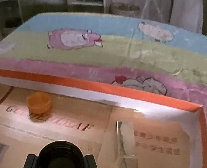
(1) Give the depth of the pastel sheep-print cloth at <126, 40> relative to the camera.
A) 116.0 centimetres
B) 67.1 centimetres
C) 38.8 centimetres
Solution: C) 38.8 centimetres
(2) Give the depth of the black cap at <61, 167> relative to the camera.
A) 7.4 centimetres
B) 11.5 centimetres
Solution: B) 11.5 centimetres
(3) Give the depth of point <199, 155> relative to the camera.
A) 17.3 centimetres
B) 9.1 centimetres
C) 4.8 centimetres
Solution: A) 17.3 centimetres
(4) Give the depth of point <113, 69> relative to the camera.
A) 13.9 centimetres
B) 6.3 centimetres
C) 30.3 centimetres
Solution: C) 30.3 centimetres
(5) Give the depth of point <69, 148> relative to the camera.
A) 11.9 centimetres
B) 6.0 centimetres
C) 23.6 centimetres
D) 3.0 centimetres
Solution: A) 11.9 centimetres
